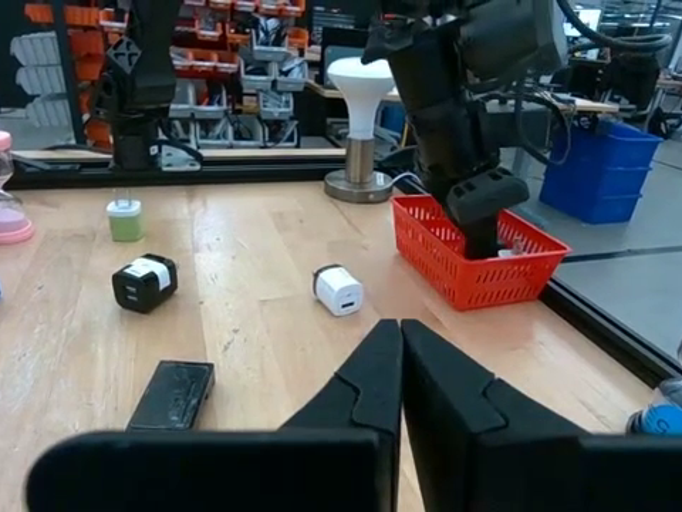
Can I get the width of the white charger? Round it.
For the white charger, the width is 3 centimetres.
how long the white charger in real life
Round it.
Tip to tip, the white charger measures about 5 centimetres.
